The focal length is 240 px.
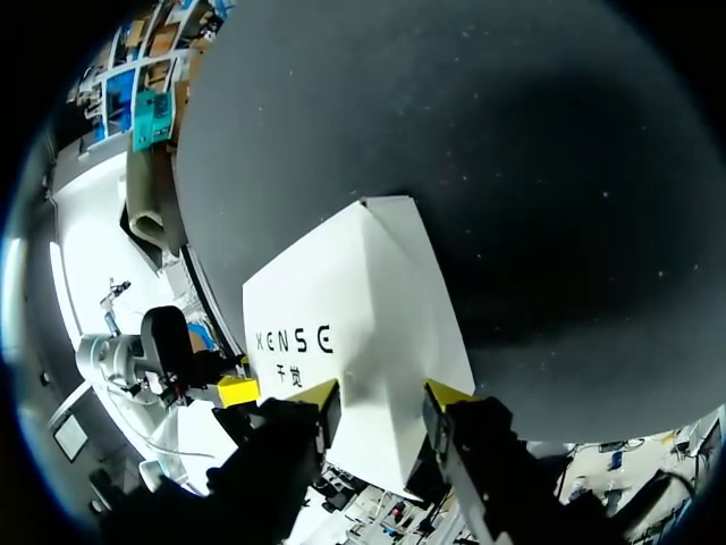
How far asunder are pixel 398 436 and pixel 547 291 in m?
0.106

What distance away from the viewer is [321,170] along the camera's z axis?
0.155 m

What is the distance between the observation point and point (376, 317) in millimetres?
108

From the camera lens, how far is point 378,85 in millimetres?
101

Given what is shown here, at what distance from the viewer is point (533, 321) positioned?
112 millimetres

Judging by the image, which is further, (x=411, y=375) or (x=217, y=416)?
(x=217, y=416)

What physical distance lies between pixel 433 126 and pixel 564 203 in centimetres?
7.5

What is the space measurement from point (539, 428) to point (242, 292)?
452 mm

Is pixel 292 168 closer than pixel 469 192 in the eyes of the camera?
No

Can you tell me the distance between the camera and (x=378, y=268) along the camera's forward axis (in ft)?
0.363

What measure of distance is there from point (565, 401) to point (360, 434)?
0.140 metres

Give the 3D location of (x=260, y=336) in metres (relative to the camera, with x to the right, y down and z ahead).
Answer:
(-0.119, 0.047, 0.216)

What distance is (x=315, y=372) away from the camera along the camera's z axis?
0.143 meters

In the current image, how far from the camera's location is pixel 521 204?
0.093m

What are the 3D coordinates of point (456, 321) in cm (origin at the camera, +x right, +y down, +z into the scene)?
(4.9, 2.0, 14.1)

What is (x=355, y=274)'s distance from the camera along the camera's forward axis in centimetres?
11.4

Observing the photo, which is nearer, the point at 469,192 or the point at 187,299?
the point at 469,192
